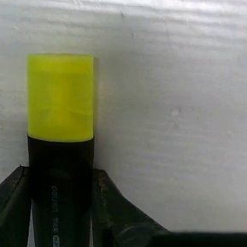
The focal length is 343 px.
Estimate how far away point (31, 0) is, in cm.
13.5
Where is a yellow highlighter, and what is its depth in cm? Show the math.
Pixel: (62, 100)
Edge pixels: (29, 170), (91, 170)
Apparent size = 91 − 29 = 62 px
Actual size ≈ 2.5 cm
Depth = focal length × actual size / apparent size = 343 × 2.5 / 62 = 13.8 cm
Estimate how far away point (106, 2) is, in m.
0.13
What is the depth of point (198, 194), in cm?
15.0
